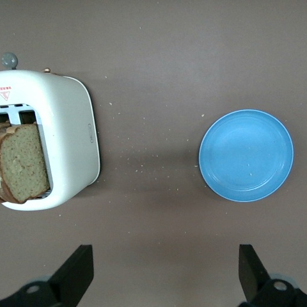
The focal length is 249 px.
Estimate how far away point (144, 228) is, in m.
0.583
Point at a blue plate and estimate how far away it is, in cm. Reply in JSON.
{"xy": [245, 155], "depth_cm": 53.8}
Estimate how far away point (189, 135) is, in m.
0.536
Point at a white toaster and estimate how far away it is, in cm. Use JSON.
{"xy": [68, 137], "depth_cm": 40.4}
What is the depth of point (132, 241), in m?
0.590
